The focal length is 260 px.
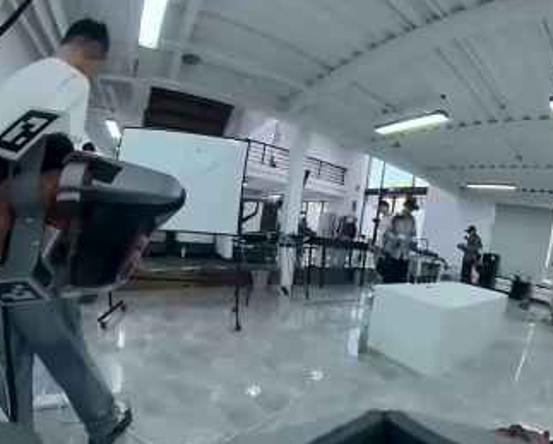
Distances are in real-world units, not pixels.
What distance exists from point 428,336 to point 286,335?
1.212 metres

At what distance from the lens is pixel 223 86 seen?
363.5cm

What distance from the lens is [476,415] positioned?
82.1 centimetres

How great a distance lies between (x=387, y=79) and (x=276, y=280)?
3160mm

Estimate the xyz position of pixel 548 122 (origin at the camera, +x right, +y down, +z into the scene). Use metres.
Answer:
(2.955, -1.461, 1.918)

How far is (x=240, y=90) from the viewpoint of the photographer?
12.166 ft

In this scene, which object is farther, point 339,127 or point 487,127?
point 339,127

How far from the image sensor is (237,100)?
3.734 m

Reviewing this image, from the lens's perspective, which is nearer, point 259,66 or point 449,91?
point 449,91

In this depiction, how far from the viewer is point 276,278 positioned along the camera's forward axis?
4.128 meters

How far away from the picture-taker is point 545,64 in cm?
133.4

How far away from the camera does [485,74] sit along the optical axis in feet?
6.215

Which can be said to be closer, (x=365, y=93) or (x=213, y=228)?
(x=213, y=228)

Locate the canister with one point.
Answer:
(531, 438)

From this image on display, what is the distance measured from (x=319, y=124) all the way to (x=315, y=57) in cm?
150.4

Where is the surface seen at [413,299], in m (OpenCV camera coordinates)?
(0.904, 0.509, 1.515)

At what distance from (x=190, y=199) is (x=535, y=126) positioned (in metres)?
3.835

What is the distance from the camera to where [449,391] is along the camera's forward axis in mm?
1090
